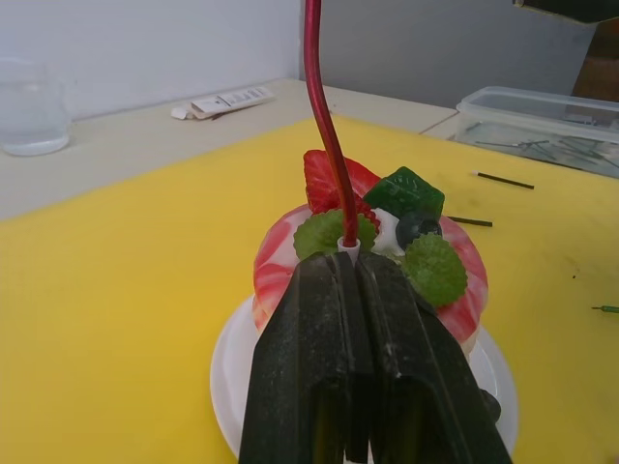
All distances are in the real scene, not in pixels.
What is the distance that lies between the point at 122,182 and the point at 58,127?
149 millimetres

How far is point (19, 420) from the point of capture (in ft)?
0.492

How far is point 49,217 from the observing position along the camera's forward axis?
0.291 m

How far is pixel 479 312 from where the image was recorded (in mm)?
113

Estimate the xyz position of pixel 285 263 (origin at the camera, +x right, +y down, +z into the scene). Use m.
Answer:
(-0.007, 0.011, 0.122)

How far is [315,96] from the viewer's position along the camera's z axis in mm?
93

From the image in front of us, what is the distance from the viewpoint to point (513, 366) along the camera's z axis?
176mm

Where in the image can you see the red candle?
(324,126)

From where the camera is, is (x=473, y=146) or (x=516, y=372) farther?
(x=473, y=146)

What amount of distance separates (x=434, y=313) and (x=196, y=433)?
0.395ft

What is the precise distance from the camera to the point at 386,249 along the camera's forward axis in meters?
0.112

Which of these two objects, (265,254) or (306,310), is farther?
(265,254)

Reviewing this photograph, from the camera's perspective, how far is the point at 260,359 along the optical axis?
63mm

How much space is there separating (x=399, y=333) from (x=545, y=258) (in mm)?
235

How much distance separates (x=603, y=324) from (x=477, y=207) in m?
0.130

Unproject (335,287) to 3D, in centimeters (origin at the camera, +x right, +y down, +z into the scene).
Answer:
(0.5, 1.1, 7.2)

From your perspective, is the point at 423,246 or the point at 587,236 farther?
the point at 587,236

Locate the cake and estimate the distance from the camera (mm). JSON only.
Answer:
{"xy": [467, 312], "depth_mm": 109}

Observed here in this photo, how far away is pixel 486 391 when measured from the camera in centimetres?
14.6
